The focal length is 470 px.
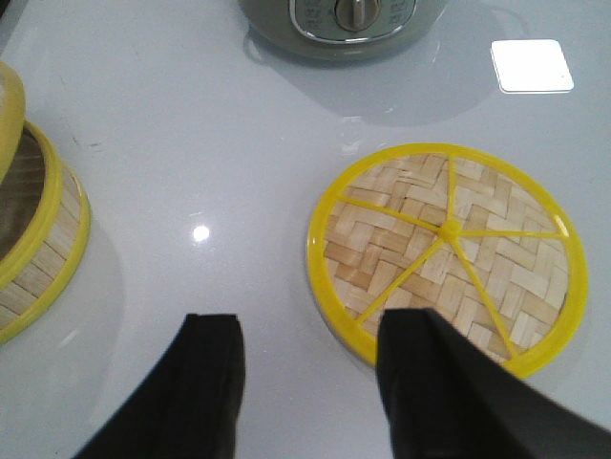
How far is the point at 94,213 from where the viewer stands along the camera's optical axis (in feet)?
1.44

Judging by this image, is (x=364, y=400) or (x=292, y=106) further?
(x=292, y=106)

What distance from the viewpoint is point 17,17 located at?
0.59 m

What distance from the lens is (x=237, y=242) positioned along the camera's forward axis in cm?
41.7

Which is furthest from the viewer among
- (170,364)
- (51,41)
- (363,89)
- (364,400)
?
(51,41)

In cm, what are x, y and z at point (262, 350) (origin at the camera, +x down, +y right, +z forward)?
(10.3, -3.2, 36.8)

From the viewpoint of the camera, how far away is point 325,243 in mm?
391

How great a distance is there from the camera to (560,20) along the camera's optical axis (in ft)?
1.81

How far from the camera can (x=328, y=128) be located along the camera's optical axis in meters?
0.48

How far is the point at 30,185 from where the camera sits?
0.40 meters

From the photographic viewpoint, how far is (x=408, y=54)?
531 mm

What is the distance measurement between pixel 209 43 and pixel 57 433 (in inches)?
16.63

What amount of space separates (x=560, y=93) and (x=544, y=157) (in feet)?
0.30

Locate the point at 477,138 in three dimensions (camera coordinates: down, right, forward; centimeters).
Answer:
(-8.0, 17.4, 46.9)

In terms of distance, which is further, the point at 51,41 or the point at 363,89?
the point at 51,41

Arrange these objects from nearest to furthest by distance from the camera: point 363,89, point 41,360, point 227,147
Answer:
point 41,360 < point 227,147 < point 363,89

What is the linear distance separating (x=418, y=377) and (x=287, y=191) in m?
0.36

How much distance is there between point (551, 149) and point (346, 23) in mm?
232

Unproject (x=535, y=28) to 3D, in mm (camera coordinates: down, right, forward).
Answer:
(-219, 268, 546)

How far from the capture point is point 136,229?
1.404 feet

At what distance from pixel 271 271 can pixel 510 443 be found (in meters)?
0.34

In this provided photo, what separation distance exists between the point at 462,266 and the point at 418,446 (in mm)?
302
